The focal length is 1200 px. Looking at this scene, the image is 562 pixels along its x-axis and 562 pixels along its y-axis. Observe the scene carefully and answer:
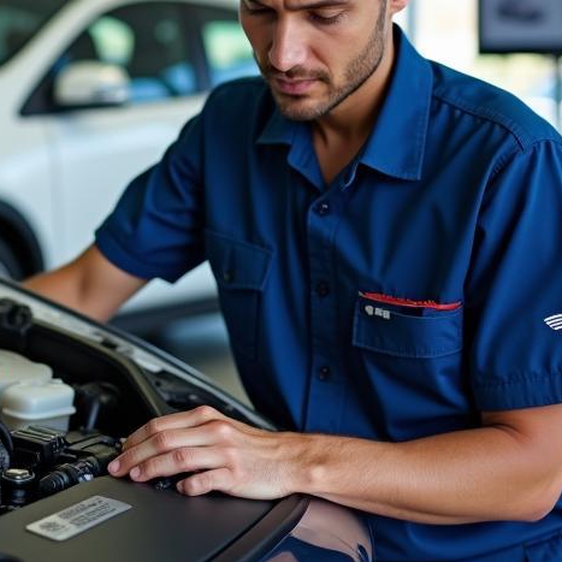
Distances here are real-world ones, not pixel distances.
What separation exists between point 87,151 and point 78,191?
0.15 metres

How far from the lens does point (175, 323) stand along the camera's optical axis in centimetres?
489

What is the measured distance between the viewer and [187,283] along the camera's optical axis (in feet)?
14.8

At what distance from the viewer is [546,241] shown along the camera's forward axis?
4.71 ft

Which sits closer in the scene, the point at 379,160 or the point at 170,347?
the point at 379,160

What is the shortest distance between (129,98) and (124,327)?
0.83 meters

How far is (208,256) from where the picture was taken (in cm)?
178

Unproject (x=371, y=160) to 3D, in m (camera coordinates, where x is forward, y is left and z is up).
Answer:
(1.52, -0.11, 0.15)

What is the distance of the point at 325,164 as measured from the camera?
1.65m

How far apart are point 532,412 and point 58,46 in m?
3.05

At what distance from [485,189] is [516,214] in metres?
0.05

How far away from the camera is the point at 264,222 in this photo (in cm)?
167

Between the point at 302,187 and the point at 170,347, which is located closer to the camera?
the point at 302,187

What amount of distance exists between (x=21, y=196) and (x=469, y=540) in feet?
8.91

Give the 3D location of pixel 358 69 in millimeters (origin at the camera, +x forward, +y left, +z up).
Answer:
(1495, -97, 266)

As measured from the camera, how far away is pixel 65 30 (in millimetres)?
4148

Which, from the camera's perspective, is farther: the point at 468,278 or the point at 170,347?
the point at 170,347

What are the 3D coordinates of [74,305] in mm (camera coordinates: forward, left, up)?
(1895, 329, -38)

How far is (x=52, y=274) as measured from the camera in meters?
1.92

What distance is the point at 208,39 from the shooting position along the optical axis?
4.73 m

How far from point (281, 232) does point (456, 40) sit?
6.46 meters

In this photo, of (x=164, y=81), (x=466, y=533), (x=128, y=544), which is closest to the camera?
(x=128, y=544)

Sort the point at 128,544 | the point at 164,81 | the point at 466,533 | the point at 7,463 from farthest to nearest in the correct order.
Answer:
the point at 164,81 > the point at 466,533 > the point at 7,463 > the point at 128,544
